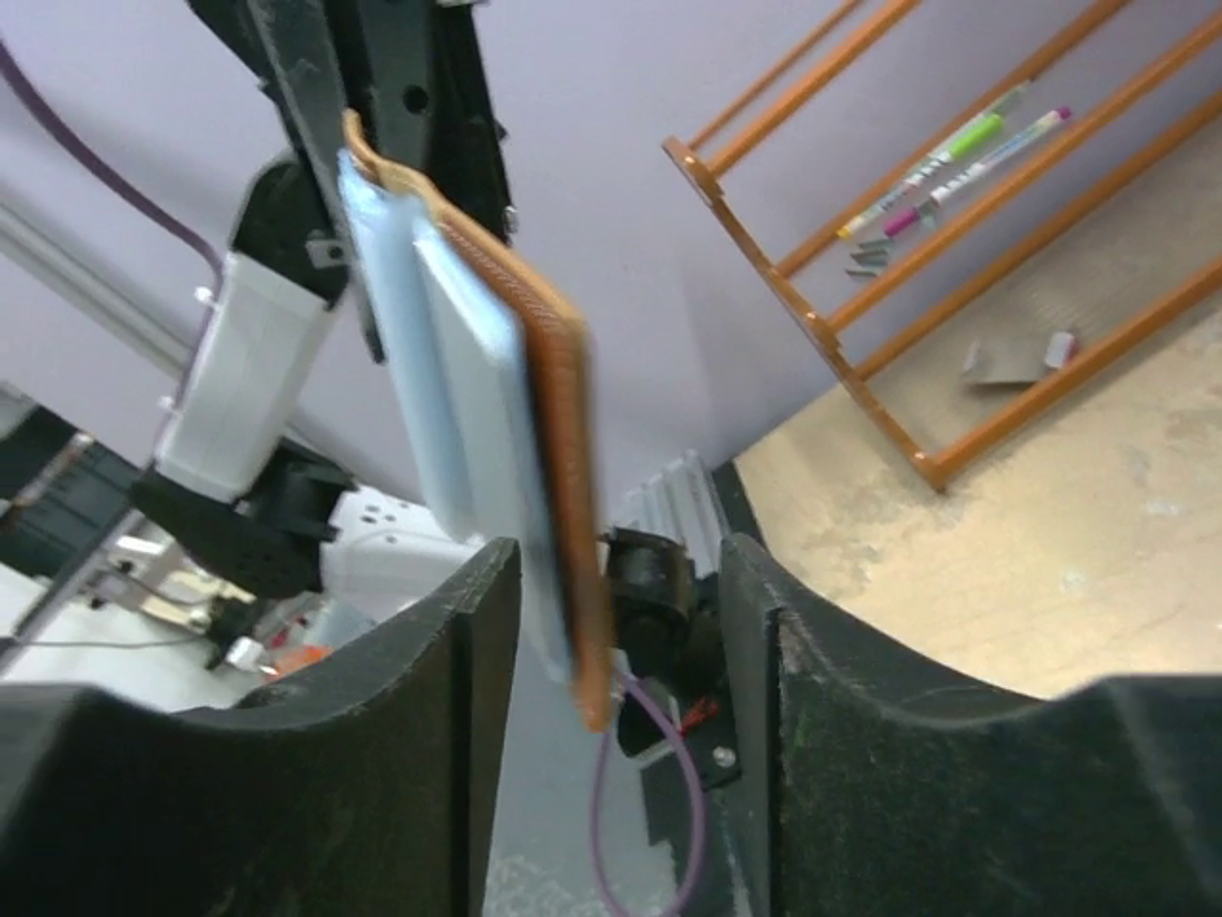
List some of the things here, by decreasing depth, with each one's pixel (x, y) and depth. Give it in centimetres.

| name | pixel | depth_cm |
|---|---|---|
| green highlighter | [984, 128] | 56.6 |
| wooden rack | [705, 170] | 51.7 |
| purple marker | [1053, 121] | 51.2 |

